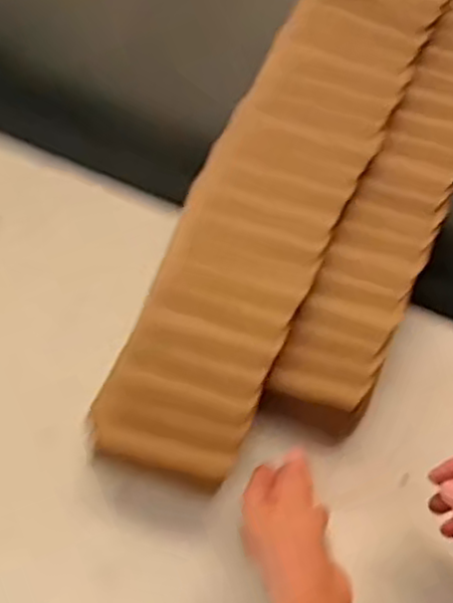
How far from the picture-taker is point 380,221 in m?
0.623

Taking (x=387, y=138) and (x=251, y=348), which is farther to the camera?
(x=387, y=138)

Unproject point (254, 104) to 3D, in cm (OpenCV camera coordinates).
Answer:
(2.8, -17.9, 67.3)

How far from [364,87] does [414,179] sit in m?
0.096

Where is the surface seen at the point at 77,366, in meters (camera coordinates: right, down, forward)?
(-0.126, 0.058, 0.641)

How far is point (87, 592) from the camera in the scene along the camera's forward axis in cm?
59.0

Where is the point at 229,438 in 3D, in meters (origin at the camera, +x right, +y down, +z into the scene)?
(0.004, 0.110, 0.571)

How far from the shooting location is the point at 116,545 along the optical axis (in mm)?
594

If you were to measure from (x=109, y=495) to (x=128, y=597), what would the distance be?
8.3 centimetres

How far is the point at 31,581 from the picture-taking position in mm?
606

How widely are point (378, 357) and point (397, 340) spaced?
50 millimetres

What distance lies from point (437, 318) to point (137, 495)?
11.87 inches

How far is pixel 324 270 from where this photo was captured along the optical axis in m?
0.606

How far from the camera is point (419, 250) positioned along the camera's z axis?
61.6 centimetres

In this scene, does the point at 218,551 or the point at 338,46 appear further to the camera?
the point at 338,46

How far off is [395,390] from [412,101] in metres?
0.268

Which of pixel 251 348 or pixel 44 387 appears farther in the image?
pixel 44 387

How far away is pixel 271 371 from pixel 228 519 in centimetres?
12.6

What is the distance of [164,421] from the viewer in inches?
22.60

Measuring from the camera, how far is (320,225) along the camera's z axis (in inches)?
24.37

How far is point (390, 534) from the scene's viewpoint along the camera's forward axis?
58.3 centimetres
